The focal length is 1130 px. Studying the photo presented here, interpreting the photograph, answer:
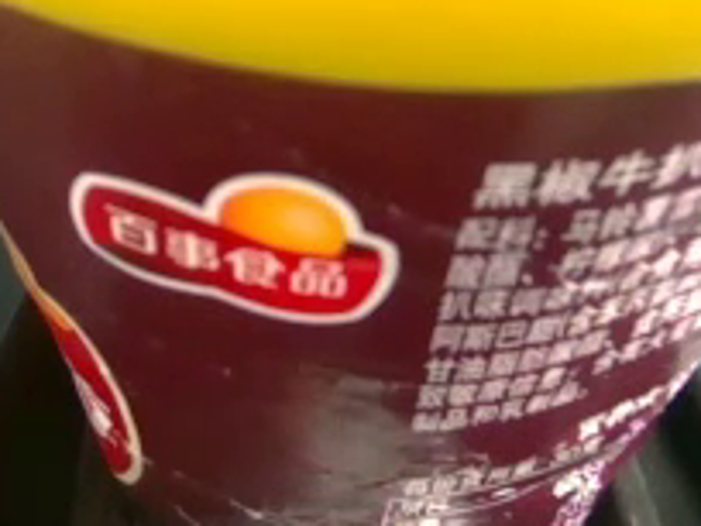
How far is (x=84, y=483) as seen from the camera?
0.086 meters

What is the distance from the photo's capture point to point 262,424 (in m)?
0.064

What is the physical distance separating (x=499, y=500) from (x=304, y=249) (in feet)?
0.102

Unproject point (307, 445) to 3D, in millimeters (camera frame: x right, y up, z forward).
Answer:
(-3, -11, 65)

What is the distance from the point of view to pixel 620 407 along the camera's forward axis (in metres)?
0.067

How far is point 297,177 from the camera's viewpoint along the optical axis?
0.150ft

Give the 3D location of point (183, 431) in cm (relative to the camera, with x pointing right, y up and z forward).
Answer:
(-1.0, -1.0, 6.8)

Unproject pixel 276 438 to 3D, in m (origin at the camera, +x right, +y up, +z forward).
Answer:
(-0.004, -0.010, 0.065)

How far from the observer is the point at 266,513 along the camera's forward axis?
0.245ft

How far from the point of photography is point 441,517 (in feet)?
0.245

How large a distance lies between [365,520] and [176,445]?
0.045 feet

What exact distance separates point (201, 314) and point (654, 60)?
0.026 meters

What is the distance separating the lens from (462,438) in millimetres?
65

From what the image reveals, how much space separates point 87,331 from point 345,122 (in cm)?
2.7

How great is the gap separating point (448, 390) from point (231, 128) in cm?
2.2

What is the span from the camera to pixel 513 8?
3.7 centimetres

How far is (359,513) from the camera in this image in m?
0.073
